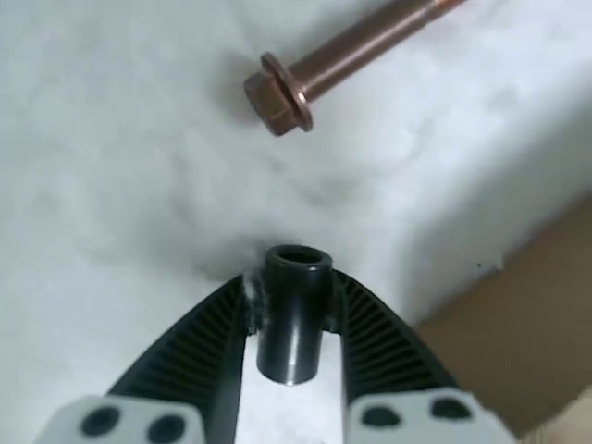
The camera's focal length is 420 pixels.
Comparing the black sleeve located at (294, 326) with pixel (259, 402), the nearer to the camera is the black sleeve located at (294, 326).
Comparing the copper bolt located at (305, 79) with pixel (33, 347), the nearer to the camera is the copper bolt located at (305, 79).
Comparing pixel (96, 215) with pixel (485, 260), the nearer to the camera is pixel (96, 215).
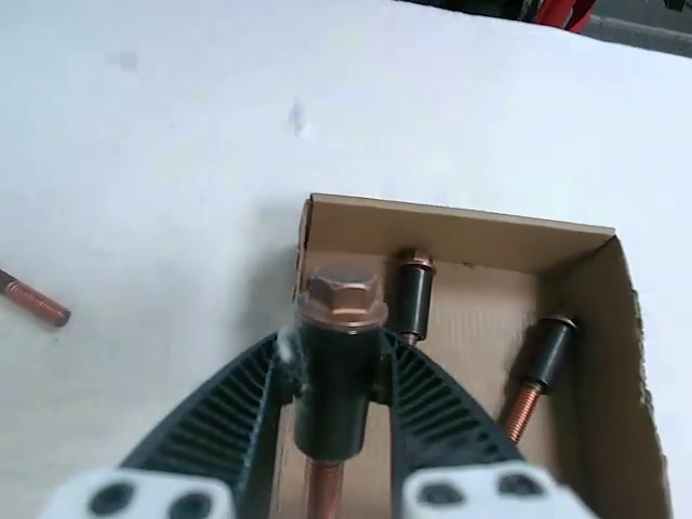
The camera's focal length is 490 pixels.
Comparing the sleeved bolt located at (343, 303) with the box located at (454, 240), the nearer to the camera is the sleeved bolt.
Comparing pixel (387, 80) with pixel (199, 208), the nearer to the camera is pixel (199, 208).
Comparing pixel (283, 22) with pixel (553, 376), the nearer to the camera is pixel (553, 376).
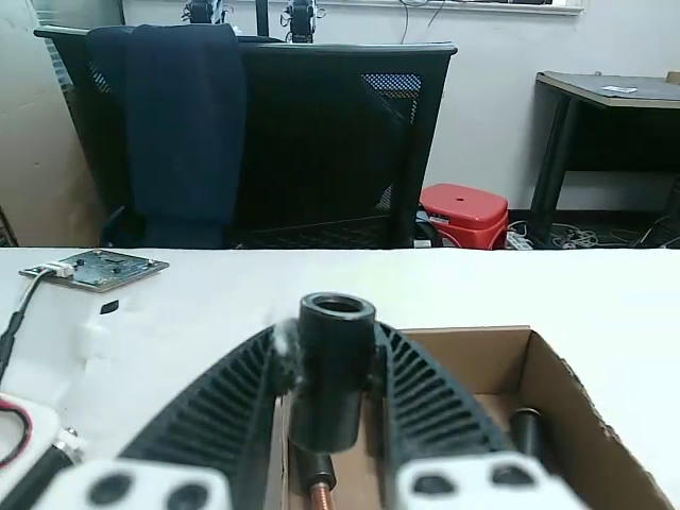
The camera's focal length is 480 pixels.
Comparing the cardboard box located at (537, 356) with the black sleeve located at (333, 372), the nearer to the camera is the black sleeve.
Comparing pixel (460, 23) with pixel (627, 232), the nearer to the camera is pixel (460, 23).
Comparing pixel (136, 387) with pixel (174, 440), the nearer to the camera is pixel (174, 440).
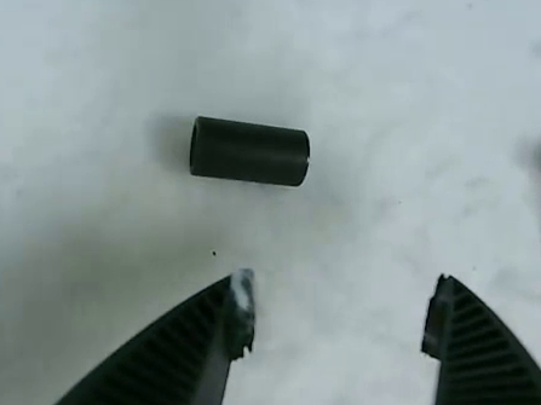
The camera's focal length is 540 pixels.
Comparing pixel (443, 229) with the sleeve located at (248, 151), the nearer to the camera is the sleeve located at (248, 151).
